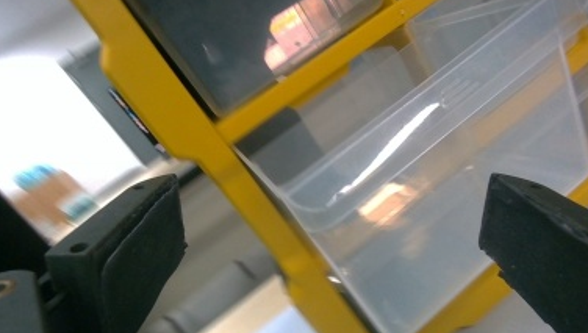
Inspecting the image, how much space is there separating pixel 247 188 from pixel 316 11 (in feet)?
0.322

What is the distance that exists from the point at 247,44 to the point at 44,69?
12.055 feet

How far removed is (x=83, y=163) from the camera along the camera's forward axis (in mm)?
3199

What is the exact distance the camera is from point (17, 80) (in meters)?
2.960

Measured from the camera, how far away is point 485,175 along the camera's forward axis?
21.3 centimetres

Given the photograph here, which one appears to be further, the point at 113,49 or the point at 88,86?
the point at 88,86

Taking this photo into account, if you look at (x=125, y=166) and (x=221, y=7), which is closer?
(x=221, y=7)

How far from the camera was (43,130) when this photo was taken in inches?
120.71

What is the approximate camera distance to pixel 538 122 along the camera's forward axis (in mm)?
217

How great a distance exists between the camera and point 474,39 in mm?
204

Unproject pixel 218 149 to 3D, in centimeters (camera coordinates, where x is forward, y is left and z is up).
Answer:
(16.5, 3.7, 0.8)

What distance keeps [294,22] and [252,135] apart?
6.2cm

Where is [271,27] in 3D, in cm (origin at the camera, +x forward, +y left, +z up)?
(17.0, 1.1, 7.0)

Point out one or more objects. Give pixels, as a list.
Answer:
- clear drawer (435, 160)

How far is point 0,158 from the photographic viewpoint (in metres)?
2.988

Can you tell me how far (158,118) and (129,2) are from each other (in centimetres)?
5.2

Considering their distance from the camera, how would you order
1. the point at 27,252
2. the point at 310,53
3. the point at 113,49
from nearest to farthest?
the point at 113,49, the point at 310,53, the point at 27,252

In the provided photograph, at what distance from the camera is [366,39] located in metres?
0.180
